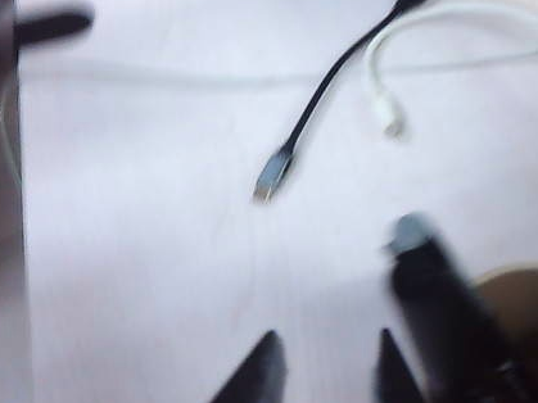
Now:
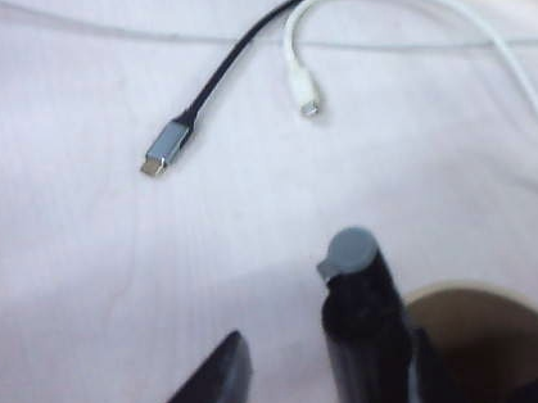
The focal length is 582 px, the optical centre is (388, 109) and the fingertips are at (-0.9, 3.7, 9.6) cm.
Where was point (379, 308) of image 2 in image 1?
[435, 273]
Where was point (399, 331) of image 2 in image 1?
[453, 290]
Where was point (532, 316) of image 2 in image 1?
out of view
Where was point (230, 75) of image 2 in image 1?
[320, 107]
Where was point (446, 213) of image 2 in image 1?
[530, 213]
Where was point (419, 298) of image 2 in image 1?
[490, 279]
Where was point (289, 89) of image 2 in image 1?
[373, 113]
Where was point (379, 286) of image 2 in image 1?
[435, 256]
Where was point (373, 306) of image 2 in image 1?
[430, 272]
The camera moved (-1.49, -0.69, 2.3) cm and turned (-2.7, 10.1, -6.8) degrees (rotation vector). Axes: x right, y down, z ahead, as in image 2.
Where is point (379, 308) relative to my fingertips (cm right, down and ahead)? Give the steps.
In image 1: (435, 273)
Lens distortion: small
Corrected for the turn = (435, 273) rotated by (2.7, -10.1, 6.8) degrees = (314, 243)
Shift in x = 314 - 379 = -65 px
Pixels from centre = 314 - 388 = -74 px
Depth = (focal length * move right - pixels from centre * move ahead) / shift = (582 * (-1.49) - (-74) * 2.3) / (-65) = (-867.18 - (-170.2)) / (-65) = -696.98 / (-65) = 10.7 cm
Right of the camera = (x - centre x) * depth / focal length = (379 - 388) * 10.7 / 582 = -0.2 cm
Down from the camera = (y - centre y) * depth / focal length = (308 - 109) * 10.7 / 582 = 3.7 cm
Offset = (right, down, depth) - fingertips = (-0.2, 3.7, 10.7) - (-0.9, 3.7, 9.6) = (0.7, 0.0, 1.1) cm
Between the fingers? maybe
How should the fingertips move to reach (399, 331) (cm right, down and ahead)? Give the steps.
In image 1: (453, 290)
Lens distortion: small
Corrected for the turn = (453, 290) rotated by (2.7, -10.1, 6.8) degrees = (330, 260)
Shift in y = 260 - 331 = -71 px
Pixels from centre = 260 - 109 = 151 px
Depth = (focal length * move down - pixels from centre * move ahead) / shift = (582 * (-0.69) - 151 * 2.3) / (-71) = (-401.58 - 347.3) / (-71) = -748.88 / (-71) = 10.5 cm
Right of the camera = (x - centre x) * depth / focal length = (399 - 388) * 10.5 / 582 = 0.2 cm
Down from the camera = (y - centre y) * depth / focal length = (331 - 109) * 10.5 / 582 = 4.0 cm
Offset = (right, down, depth) - fingertips = (0.2, 4.0, 10.5) - (-0.9, 3.7, 9.6) = (1.1, 0.3, 0.9) cm
Between the fingers? maybe
